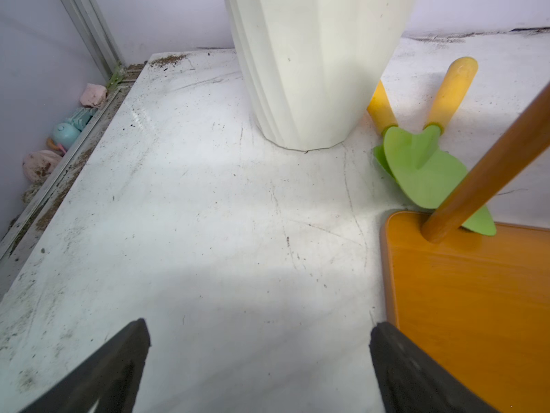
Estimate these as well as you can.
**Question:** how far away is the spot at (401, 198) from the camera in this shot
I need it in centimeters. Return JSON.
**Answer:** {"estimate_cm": 19.3}

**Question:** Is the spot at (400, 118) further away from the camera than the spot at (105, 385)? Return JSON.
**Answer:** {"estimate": true}

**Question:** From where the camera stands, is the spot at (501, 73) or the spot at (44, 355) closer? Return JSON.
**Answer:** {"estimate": "spot at (44, 355)"}

